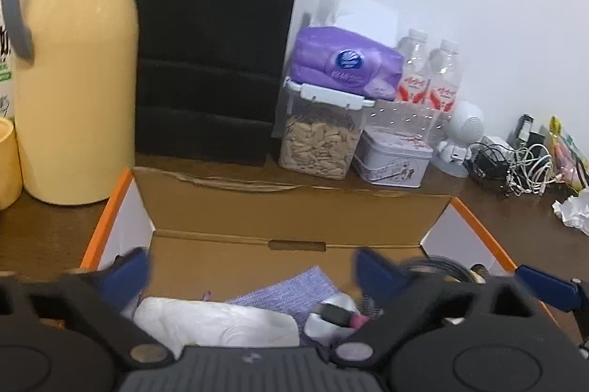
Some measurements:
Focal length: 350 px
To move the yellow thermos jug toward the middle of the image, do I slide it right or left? right
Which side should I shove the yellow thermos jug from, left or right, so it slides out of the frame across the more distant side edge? left
